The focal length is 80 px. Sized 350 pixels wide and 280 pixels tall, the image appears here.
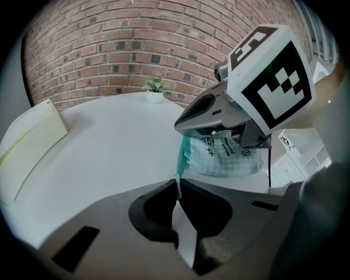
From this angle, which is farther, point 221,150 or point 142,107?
point 142,107

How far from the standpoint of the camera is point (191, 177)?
12.3cm

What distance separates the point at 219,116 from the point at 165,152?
102 millimetres

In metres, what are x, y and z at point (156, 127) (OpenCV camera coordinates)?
(-0.046, -0.028, 0.189)

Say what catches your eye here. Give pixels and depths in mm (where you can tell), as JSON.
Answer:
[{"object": "teal zip band", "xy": [180, 156]}, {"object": "pouch", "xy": [221, 156], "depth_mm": 131}]

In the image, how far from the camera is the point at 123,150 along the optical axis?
0.125 m

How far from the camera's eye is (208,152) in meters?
0.133

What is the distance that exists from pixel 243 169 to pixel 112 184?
0.204 m

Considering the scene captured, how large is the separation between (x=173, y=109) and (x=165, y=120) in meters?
0.083

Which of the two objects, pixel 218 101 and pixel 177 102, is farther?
pixel 177 102

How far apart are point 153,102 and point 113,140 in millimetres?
198

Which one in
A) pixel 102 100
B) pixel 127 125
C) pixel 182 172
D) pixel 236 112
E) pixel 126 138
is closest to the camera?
pixel 236 112

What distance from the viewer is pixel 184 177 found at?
0.408 ft

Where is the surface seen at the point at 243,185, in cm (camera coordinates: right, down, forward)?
(12.9, 8.9, 11.9)

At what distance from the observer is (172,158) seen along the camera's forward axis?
13.9 centimetres

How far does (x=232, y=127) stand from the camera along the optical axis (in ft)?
0.218

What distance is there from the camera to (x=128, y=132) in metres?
0.155

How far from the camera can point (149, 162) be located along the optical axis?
123 millimetres
